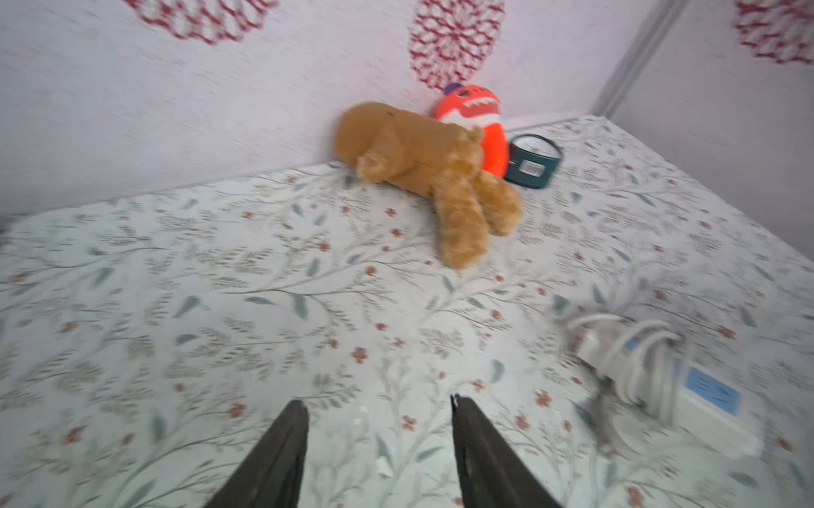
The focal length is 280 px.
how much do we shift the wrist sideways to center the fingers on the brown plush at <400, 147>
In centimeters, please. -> 1.6 centimetres right or so.
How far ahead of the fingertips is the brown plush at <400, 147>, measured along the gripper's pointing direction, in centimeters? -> Approx. 33.5 centimetres.
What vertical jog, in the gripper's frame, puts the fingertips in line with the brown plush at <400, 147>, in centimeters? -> Roughly 3.2 centimetres up.
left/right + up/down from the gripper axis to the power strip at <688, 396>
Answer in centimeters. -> It's 26.5 centimetres right and 13.2 centimetres down.
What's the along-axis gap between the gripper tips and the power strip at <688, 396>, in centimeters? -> 10.7 centimetres or so.
